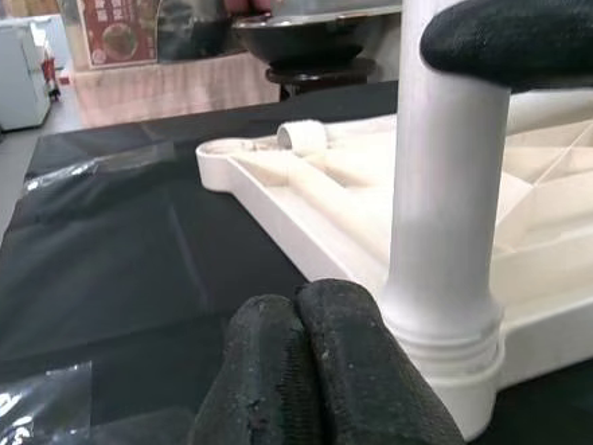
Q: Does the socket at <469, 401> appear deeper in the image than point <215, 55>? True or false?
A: false
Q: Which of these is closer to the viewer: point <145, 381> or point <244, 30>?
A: point <145, 381>
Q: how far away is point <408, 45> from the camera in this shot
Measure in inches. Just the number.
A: 7.0
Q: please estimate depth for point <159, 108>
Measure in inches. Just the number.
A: 51.1
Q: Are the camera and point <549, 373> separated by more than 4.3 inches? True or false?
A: true
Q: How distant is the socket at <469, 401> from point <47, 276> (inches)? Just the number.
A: 11.5
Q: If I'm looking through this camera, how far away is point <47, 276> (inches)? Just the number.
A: 14.7
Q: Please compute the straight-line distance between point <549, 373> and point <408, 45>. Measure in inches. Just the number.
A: 6.5
